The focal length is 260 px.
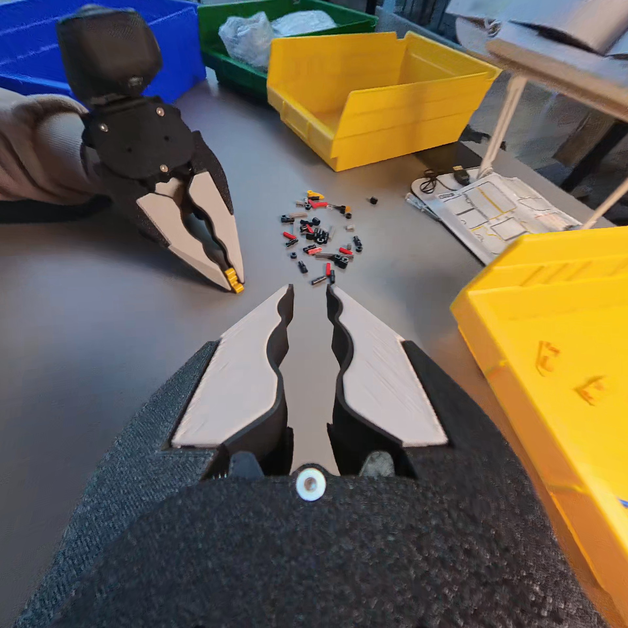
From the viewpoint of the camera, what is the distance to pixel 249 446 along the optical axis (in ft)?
0.22

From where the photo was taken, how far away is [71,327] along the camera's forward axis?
22.9cm

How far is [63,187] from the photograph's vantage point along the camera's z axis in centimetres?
27.3

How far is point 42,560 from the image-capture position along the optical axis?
149 mm

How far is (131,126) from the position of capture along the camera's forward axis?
0.20 m

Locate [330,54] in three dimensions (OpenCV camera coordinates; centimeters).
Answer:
(2.8, -43.5, 44.1)

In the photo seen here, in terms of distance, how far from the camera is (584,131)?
1.77 metres

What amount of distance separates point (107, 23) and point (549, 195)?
54.4 cm

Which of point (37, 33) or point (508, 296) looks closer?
point (508, 296)

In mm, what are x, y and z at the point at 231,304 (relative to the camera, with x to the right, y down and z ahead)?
(-80, -10, 254)

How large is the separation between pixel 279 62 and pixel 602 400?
0.59 meters

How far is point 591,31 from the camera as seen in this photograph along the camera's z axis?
20.0 cm

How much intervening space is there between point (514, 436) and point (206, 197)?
0.32 metres

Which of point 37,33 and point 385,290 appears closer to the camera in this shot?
point 385,290

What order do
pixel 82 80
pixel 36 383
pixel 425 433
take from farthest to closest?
pixel 36 383, pixel 82 80, pixel 425 433

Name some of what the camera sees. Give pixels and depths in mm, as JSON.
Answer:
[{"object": "green bin", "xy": [241, 73], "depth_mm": 474}, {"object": "blue bin", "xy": [176, 41], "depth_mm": 442}, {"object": "printed instruction sheet", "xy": [489, 217], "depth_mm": 338}]

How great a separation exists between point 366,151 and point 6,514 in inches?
19.76

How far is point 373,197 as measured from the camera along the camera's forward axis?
1.215ft
